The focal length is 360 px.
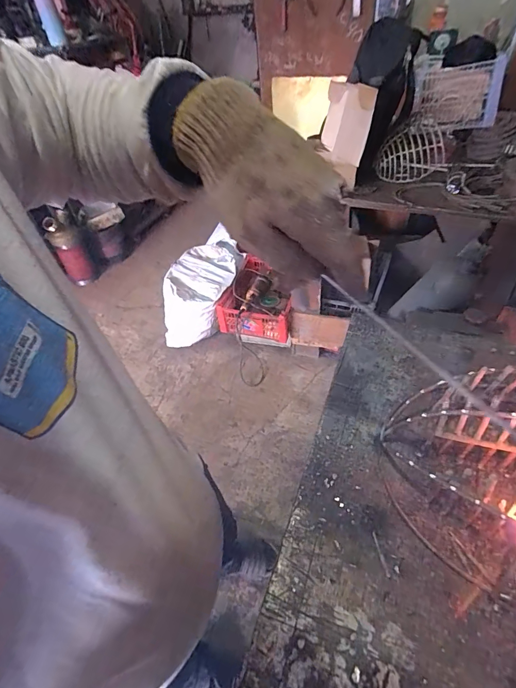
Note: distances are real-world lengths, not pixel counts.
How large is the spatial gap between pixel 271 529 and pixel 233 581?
0.183 metres

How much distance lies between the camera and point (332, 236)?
9.27 inches

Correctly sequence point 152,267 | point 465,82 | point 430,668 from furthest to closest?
point 152,267
point 465,82
point 430,668

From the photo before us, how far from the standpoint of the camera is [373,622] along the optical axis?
312 millimetres

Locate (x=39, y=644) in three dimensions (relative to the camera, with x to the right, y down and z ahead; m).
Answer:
(-0.121, 0.167, 0.206)

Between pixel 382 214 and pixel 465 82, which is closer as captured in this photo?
pixel 465 82

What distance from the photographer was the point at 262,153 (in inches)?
8.74

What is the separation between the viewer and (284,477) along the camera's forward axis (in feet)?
4.364

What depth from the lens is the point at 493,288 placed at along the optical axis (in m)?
1.211

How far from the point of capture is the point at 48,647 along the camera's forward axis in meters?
0.209

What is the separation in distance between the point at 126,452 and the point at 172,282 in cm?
143.1

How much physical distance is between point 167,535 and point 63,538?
0.086m

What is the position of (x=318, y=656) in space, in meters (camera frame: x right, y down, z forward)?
(0.050, 0.258, 0.299)

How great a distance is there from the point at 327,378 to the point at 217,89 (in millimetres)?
1464

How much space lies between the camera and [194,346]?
1.824 m

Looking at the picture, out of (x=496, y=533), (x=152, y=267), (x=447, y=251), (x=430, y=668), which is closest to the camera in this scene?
(x=430, y=668)

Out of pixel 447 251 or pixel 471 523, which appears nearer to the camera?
pixel 471 523

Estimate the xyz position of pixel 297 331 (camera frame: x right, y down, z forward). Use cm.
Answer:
(17.8, -5.7, 162.3)

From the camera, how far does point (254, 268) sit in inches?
74.35

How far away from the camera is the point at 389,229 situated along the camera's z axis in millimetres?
1828

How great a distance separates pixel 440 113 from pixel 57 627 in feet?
5.546

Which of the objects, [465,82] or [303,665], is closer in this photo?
[303,665]

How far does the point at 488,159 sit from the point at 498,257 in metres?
0.386
